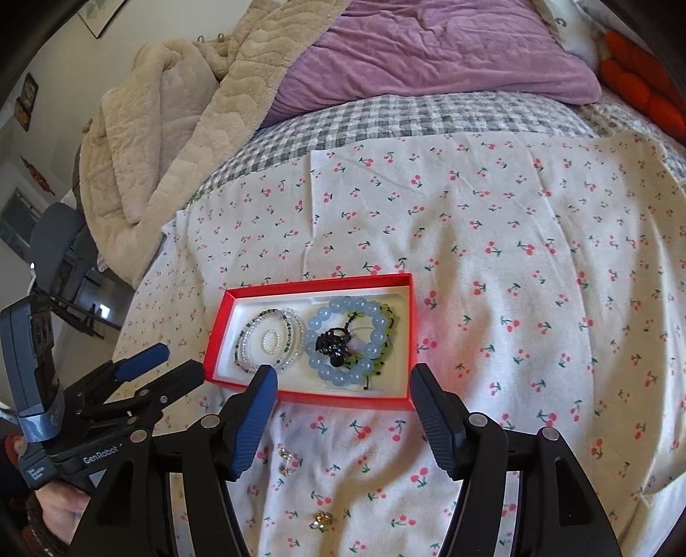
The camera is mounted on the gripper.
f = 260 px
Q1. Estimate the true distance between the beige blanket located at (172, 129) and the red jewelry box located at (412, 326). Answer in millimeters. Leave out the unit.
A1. 818

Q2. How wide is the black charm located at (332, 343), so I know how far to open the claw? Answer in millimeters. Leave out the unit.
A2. 27

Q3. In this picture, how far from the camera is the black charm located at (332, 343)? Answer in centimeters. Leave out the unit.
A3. 19

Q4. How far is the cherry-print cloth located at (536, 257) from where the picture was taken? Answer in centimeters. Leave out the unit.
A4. 19

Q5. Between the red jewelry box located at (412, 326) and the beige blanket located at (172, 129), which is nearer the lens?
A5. red jewelry box

